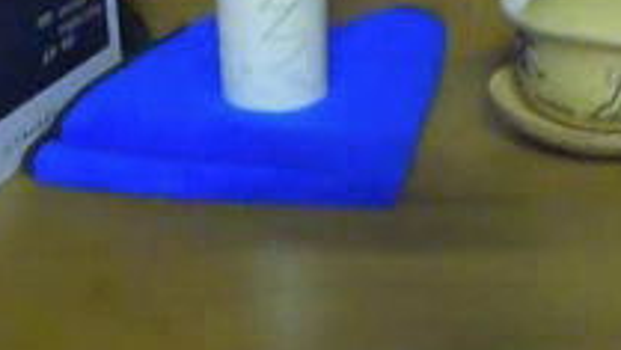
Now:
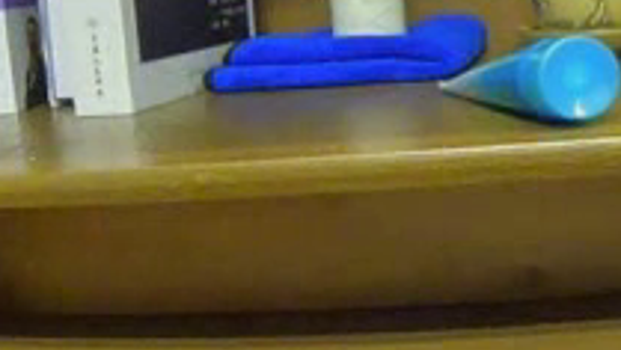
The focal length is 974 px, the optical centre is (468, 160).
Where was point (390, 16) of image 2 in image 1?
[302, 64]
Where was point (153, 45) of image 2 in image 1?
out of view
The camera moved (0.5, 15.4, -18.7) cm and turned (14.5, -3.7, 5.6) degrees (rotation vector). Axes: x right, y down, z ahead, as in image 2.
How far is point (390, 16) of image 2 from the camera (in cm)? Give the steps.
Match in image 1: (302, 64)
Lens distortion: too large to triangulate
Depth: about 56.3 cm
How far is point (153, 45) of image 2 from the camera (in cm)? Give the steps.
Match in image 1: out of view, so can't triangulate
Depth: about 48.2 cm
